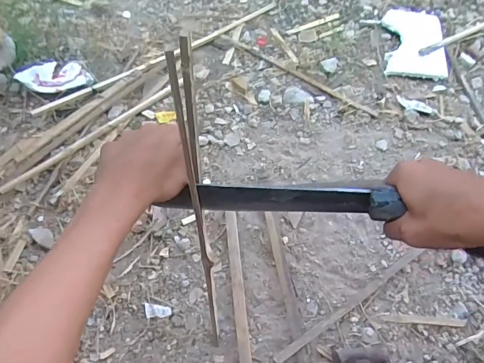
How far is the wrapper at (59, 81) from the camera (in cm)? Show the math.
Edges: (13, 79), (81, 65)
Physical size ≈ 16.6 cm
Size in pixels = √((81 - 13)² + (79 - 65)²) = 69 px
Focal length ≈ 410 px
Depth = focal length × physical size / size in pixels = 410 × 16.6 / 69 = 98.6 cm
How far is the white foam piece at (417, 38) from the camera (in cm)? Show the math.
Edges: (415, 11), (415, 77)
Physical size ≈ 18.0 cm
Size in pixels = 77 - 11 = 66 px
Depth = focal length × physical size / size in pixels = 410 × 18.0 / 66 = 111.8 cm
